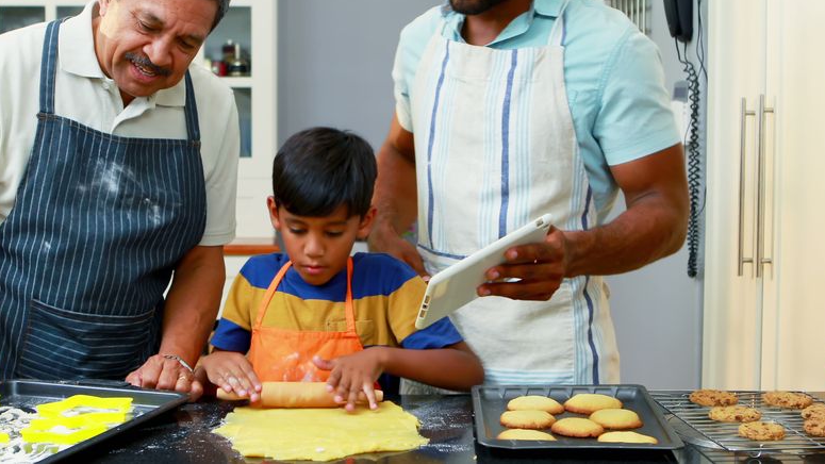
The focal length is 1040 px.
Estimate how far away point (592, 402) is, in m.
1.334
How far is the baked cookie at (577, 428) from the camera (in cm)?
123.9
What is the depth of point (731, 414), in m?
1.295
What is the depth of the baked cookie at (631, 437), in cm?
119.7
